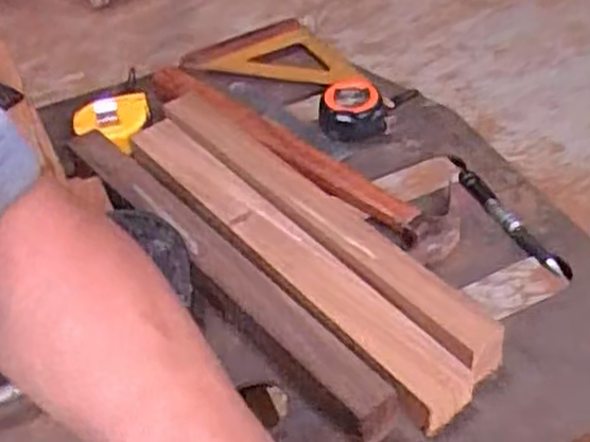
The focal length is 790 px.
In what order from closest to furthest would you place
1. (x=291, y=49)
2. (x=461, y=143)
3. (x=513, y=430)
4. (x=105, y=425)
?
1. (x=105, y=425)
2. (x=513, y=430)
3. (x=461, y=143)
4. (x=291, y=49)

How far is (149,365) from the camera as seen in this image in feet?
1.099

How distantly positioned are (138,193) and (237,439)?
0.376 m

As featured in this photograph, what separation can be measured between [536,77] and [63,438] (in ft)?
5.637

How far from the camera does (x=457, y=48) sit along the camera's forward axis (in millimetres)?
2191

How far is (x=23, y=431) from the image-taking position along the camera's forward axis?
536mm

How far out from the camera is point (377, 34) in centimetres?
238.5

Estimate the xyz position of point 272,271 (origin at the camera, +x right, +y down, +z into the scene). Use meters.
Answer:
(-0.016, 0.038, 0.595)

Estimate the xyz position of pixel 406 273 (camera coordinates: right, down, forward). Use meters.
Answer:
(0.082, 0.039, 0.569)

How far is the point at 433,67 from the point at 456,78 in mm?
108

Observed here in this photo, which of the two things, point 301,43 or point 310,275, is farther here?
point 301,43

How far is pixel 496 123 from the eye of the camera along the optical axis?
1.984 meters

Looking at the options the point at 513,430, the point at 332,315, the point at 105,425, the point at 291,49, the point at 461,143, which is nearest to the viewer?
the point at 105,425

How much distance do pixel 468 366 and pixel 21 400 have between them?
0.986 ft

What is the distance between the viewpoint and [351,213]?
0.635 metres

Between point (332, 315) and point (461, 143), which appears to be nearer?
point (332, 315)

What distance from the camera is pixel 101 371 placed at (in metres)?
0.332

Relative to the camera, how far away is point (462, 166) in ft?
2.313

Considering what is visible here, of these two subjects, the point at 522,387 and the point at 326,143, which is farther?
the point at 326,143

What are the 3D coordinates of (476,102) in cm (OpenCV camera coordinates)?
(48.3, -31.5, 205.0)

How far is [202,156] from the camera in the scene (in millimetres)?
701

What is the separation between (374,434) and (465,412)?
2.49 inches

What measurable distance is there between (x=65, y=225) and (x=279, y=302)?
9.25 inches
